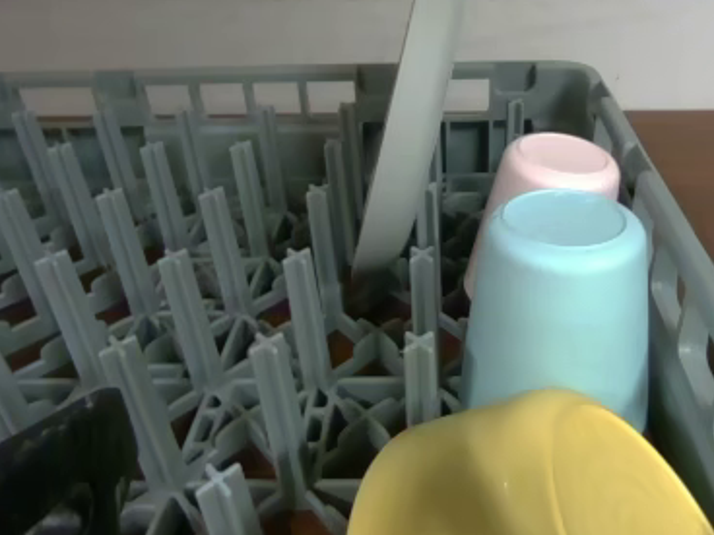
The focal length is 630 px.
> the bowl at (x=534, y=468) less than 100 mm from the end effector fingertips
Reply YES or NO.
YES
